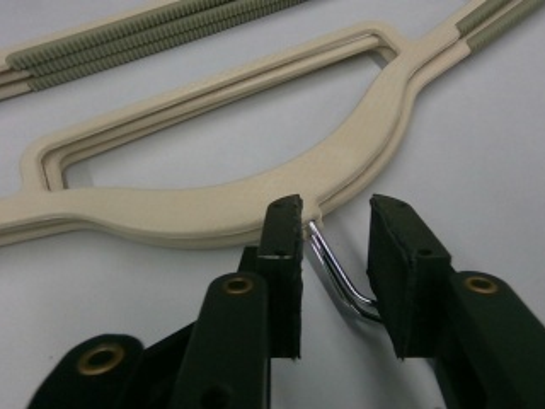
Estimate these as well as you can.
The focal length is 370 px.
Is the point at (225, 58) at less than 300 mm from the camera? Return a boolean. true
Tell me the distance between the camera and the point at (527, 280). 110 mm
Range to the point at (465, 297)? 62 mm
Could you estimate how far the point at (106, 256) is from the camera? 129 mm
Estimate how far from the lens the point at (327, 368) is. 104 mm
